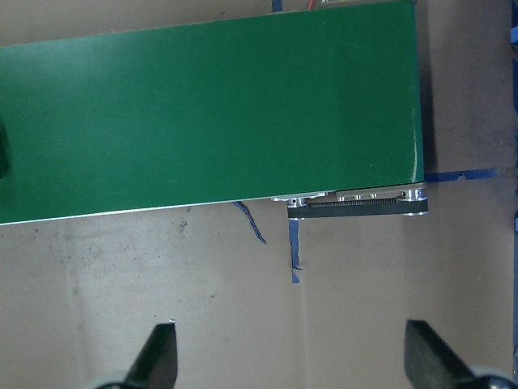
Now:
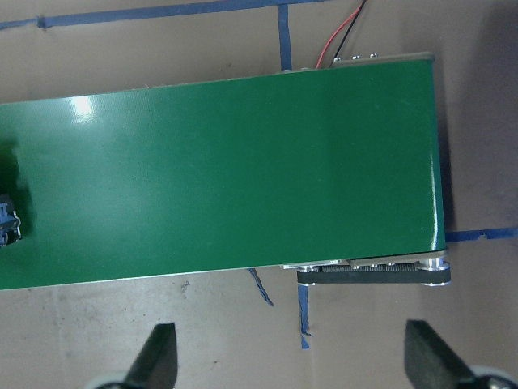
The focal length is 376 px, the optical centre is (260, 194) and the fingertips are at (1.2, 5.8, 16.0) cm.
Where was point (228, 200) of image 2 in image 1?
[219, 135]
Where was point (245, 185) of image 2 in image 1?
[236, 120]
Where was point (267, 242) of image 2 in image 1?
[258, 176]
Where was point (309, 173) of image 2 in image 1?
[298, 109]
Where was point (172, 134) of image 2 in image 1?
[165, 73]
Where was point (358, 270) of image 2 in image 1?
[344, 203]
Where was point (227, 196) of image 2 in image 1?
[219, 132]
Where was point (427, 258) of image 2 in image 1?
[407, 190]
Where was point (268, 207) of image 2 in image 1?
[258, 141]
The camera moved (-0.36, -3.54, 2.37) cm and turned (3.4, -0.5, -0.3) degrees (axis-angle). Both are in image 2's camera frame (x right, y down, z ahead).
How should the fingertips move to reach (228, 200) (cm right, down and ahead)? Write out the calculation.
Same point in image 1: (219, 135)
Lens distortion: small
Corrected for the turn = (219, 135) rotated by (-3.4, 0.5, 0.3) degrees = (223, 158)
Disparity in y = 158 - 200 = -42 px
Pixels from centre = 158 - 194 = -36 px
Depth = (focal length · move down - pixels from centre · move ahead) / disparity = (376 · (-3.54) - (-36) · 2.37) / (-42) = (-1331.04 - (-85.32)) / (-42) = -1245.72 / (-42) = 29.7 cm
Right of the camera = (x - centre x) · depth / focal length = (228 - 260) · 29.7 / 376 = -2.5 cm
Down from the camera = (y - centre y) · depth / focal length = (200 - 194) · 29.7 / 376 = 0.5 cm
Offset = (right, down, depth) - fingertips = (-2.5, 0.5, 29.7) - (1.2, 5.8, 16.0) = (-3.7, -5.3, 13.7) cm
Between the fingers? no
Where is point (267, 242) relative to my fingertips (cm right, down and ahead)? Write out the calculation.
Same point in image 1: (258, 176)
Lens distortion: small
Corrected for the turn = (258, 176) rotated by (-3.4, 0.5, 0.3) degrees = (261, 198)
Disparity in y = 198 - 242 = -44 px
Pixels from centre = 198 - 194 = 4 px
Depth = (focal length · move down - pixels from centre · move ahead) / disparity = (376 · (-3.54) - 4 · 2.37) / (-44) = (-1331.04 - 9.48) / (-44) = -1340.52 / (-44) = 30.5 cm
Right of the camera = (x - centre x) · depth / focal length = (267 - 260) · 30.5 / 376 = 0.6 cm
Down from the camera = (y - centre y) · depth / focal length = (242 - 194) · 30.5 / 376 = 3.9 cm
Offset = (right, down, depth) - fingertips = (0.6, 3.9, 30.5) - (1.2, 5.8, 16.0) = (-0.6, -1.9, 14.5) cm
Between the fingers? no
